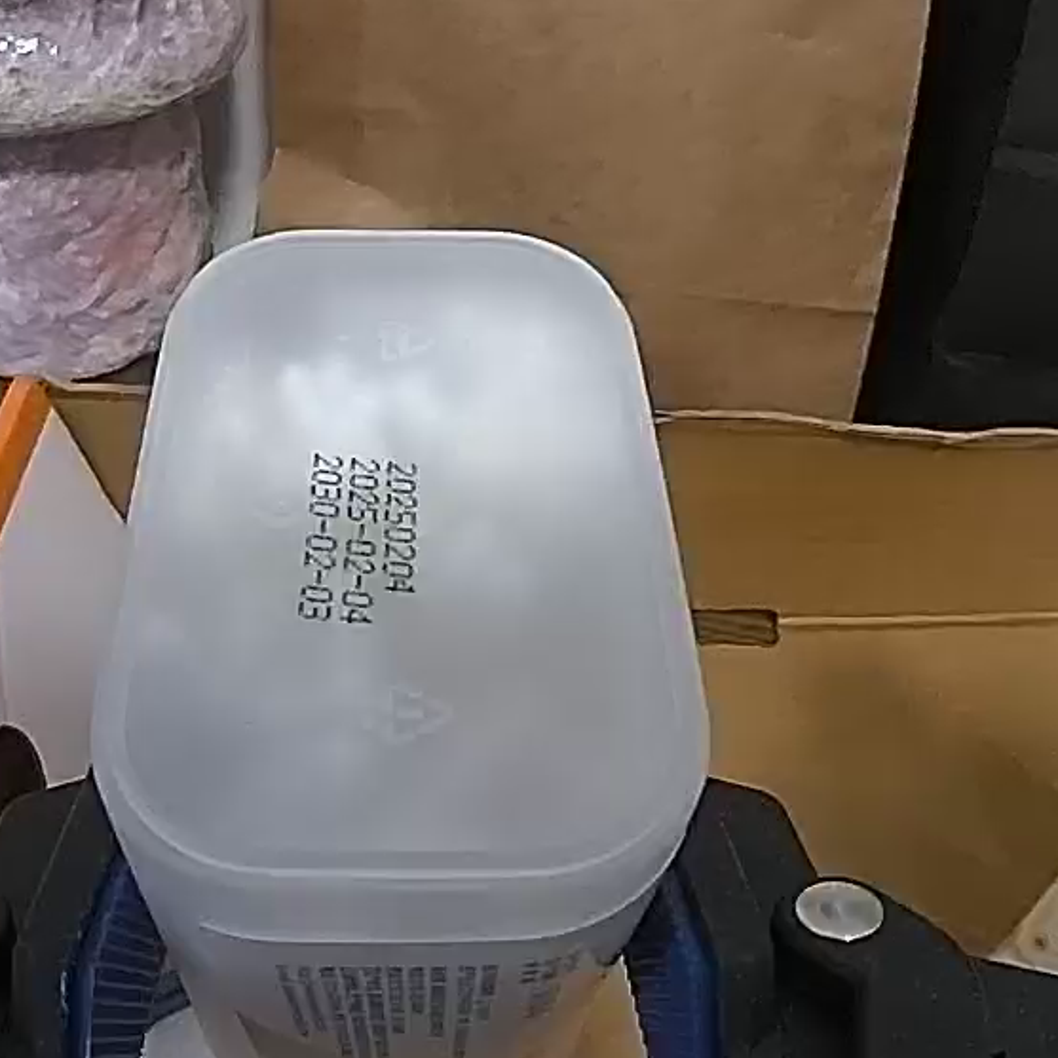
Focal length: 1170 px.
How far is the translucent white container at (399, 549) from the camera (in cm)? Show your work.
Actual size ~ 3.9 cm
Edges: (97, 676), (698, 676)
Size in the image = 698 - 97 = 601 px
Distance from the camera = focal length * actual size / size in the image = 1170 * 3.9 / 601 = 7.6 cm
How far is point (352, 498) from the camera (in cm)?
8.1
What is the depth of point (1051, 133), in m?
0.268
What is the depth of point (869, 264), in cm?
33.3
